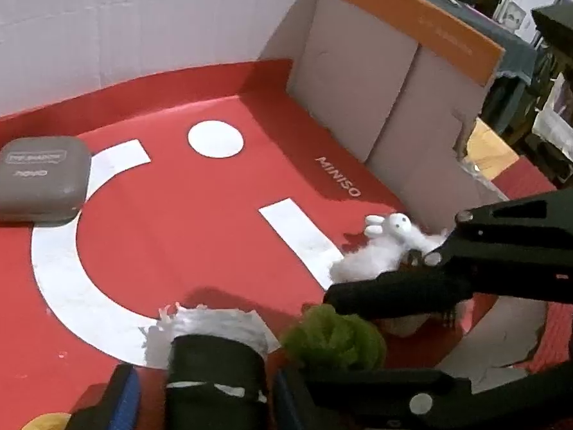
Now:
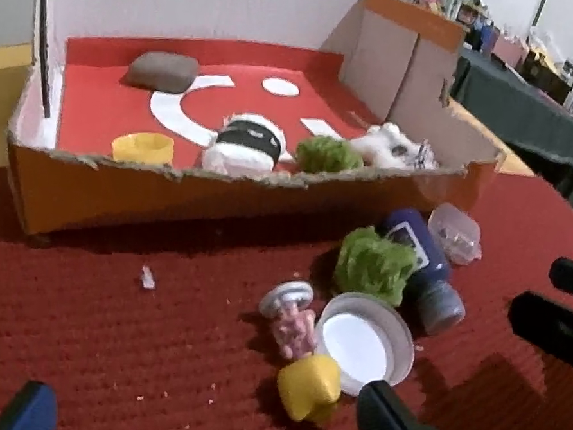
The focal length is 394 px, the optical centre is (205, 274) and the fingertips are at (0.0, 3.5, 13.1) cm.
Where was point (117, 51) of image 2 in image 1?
out of view
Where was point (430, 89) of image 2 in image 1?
[440, 129]
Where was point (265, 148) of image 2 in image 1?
[252, 425]
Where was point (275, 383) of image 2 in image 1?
out of view
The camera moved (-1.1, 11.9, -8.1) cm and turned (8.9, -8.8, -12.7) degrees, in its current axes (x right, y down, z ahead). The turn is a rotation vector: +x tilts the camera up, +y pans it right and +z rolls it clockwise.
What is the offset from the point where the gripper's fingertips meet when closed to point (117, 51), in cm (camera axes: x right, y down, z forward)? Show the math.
In image 1: out of view, so can't triangulate
Depth by eye ≈ 26.6 cm
Right of the camera ≈ -6.9 cm
Down from the camera ≈ -17.4 cm
Offset = (right, down, depth) - fingertips = (-6.9, -17.4, 26.6) - (0.0, 3.5, 13.1) = (-6.9, -20.9, 13.5) cm
Between the fingers? no
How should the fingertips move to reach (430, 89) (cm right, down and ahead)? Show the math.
In image 1: (440, 129)
Lens distortion: too large to triangulate
Depth by eye ≈ 23.4 cm
Right of the camera ≈ 16.7 cm
Down from the camera ≈ -13.8 cm
Offset = (right, down, depth) - fingertips = (16.7, -13.8, 23.4) - (0.0, 3.5, 13.1) = (16.7, -17.3, 10.3) cm
Between the fingers? no
